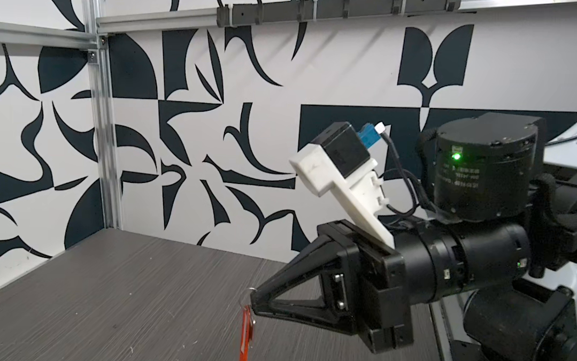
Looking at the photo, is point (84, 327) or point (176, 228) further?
point (176, 228)

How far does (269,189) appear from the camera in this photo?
30.97 inches

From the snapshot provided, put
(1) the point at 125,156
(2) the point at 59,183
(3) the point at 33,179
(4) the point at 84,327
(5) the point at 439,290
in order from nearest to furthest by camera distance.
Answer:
(5) the point at 439,290
(4) the point at 84,327
(3) the point at 33,179
(2) the point at 59,183
(1) the point at 125,156

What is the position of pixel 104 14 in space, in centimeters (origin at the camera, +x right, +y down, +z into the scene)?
(-42.2, -35.4, 77.5)

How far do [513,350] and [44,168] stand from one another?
80.1cm

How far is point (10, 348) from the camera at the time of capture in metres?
0.421

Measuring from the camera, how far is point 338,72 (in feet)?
2.336

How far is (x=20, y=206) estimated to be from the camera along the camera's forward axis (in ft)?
2.034

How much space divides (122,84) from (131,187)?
237 mm

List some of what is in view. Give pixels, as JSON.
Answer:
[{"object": "red tag", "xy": [246, 340]}]

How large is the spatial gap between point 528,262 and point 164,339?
0.424 m

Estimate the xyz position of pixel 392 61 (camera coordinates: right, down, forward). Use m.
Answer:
(0.169, -0.190, 0.692)

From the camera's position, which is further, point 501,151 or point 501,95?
point 501,95

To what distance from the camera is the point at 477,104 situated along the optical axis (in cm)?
68.5

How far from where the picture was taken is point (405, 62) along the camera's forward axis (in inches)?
27.16

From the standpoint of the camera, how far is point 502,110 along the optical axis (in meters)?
0.681

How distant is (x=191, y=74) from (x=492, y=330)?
0.657 meters

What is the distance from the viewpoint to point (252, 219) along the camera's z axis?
81.2cm
